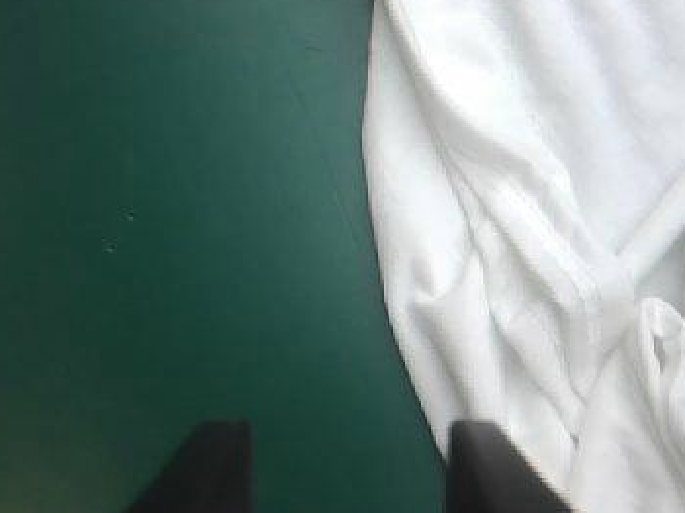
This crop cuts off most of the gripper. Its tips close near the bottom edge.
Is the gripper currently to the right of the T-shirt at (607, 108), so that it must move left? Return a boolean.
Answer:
false
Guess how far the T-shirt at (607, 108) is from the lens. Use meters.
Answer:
I'd say 0.339 m.
